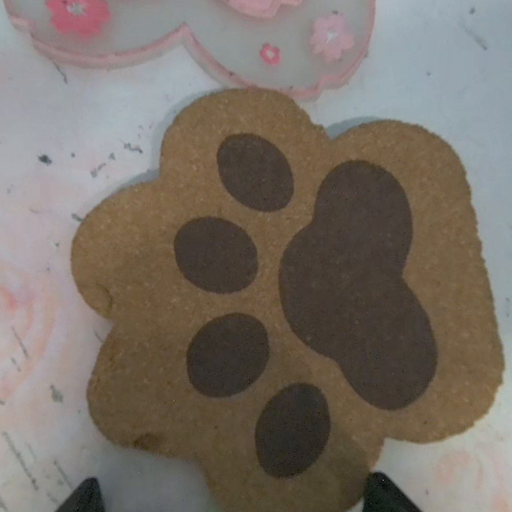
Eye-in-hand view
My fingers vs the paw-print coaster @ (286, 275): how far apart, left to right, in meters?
right by 0.017
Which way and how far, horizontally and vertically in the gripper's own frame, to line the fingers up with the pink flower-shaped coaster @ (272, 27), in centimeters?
right by 1.4 / up by 10.9
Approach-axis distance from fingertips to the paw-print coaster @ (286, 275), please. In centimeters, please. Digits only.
3.4
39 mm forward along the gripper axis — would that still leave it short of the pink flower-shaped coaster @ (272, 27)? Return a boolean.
true
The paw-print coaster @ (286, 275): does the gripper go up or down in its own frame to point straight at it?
up
